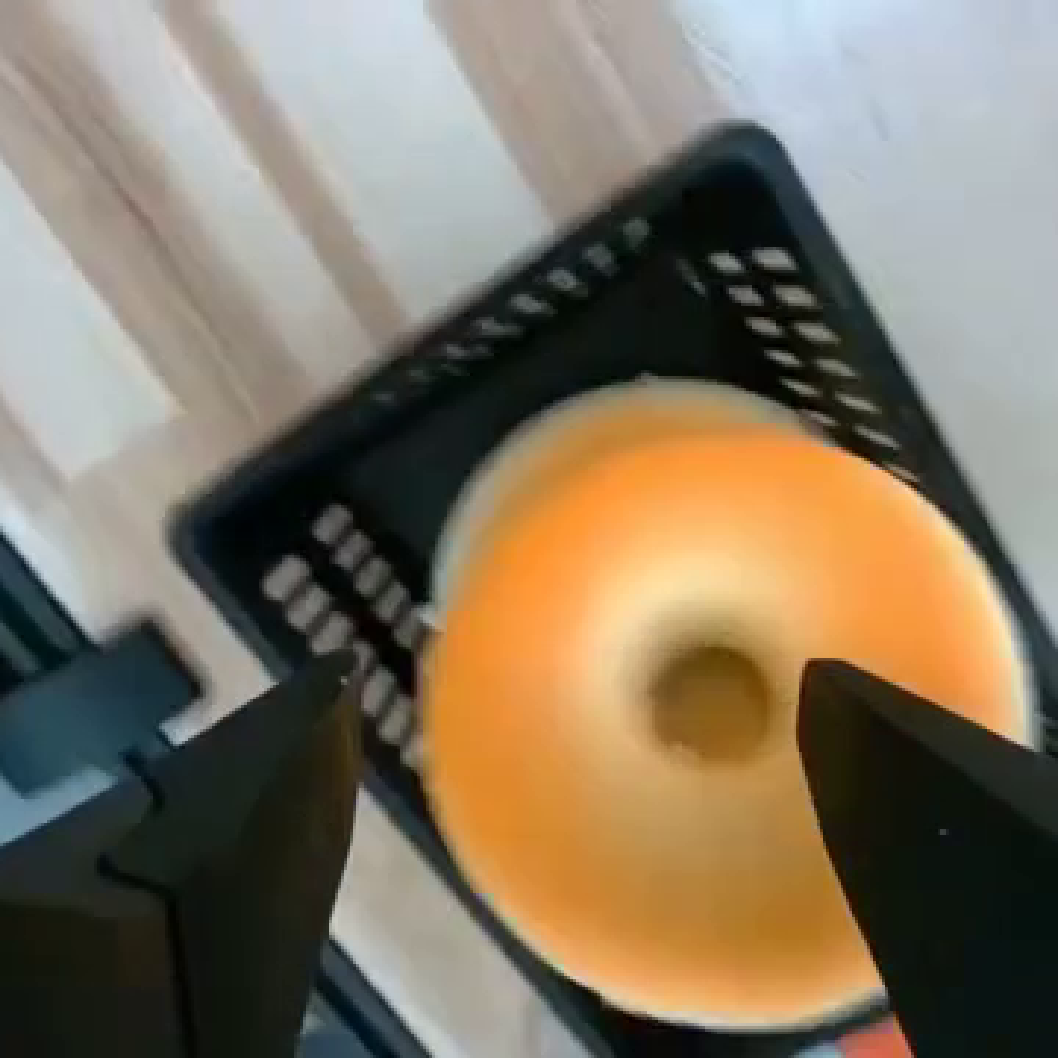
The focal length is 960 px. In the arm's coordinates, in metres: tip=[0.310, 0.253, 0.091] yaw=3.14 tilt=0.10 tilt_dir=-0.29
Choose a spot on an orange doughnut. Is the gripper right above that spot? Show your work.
Orange doughnut: pixel (715, 721)
Going straight down, the gripper lands at: (587, 663)
Offset right in the image ≈ 0.016 m
Offset up in the image ≈ -0.008 m
Image right, in the arm's axes = (cos(yaw), sin(yaw)) = (cos(3.14), sin(3.14)) = (-1.000, 0.002)
Image up, in the arm's axes = (-sin(yaw), cos(yaw)) = (-0.002, -1.000)
Move = offset right × image right + offset up × image up = 0.016 × (-1.000, 0.002) + (-0.008) × (-0.002, -1.000) = (-0.016, 0.008) m
Goal = tip + move = (0.310, 0.253) + (-0.016, 0.008) = (0.294, 0.261) m
Length of the move = √((-0.016)² + 0.008²) = 0.018 m
Lined up (within 0.02 m)? 0.018 < 0.02, so yes
